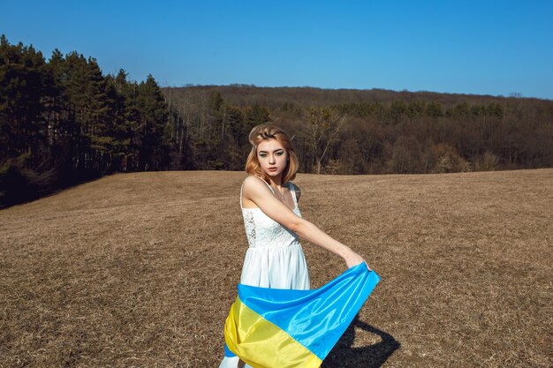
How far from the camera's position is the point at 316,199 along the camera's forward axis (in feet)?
51.3

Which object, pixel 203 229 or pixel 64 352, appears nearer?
pixel 64 352

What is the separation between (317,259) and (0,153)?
32702mm

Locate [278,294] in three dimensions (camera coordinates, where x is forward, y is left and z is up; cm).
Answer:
(280, -2, -77)

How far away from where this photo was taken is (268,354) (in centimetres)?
270

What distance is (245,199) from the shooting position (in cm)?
286

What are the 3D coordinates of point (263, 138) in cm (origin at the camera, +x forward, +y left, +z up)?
(288, 9, 33)

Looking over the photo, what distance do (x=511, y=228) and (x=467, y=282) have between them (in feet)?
14.7

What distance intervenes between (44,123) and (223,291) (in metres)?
42.9

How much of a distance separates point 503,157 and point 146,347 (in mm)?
86473

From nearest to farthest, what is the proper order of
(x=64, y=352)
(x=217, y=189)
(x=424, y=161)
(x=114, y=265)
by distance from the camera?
(x=64, y=352) → (x=114, y=265) → (x=217, y=189) → (x=424, y=161)

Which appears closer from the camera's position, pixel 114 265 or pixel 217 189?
pixel 114 265

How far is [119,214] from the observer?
14.9 metres

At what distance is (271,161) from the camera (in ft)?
9.37

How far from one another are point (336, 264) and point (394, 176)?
62.4ft

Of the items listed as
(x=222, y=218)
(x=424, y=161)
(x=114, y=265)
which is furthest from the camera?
(x=424, y=161)

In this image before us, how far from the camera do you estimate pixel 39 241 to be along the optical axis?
10773 millimetres

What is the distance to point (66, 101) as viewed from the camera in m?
44.7

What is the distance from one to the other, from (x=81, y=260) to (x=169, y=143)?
51617 millimetres

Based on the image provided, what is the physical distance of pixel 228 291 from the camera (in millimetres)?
7398

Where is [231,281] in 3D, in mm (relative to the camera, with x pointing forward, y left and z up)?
(7871, 894, -1928)

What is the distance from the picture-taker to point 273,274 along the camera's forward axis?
2.93m
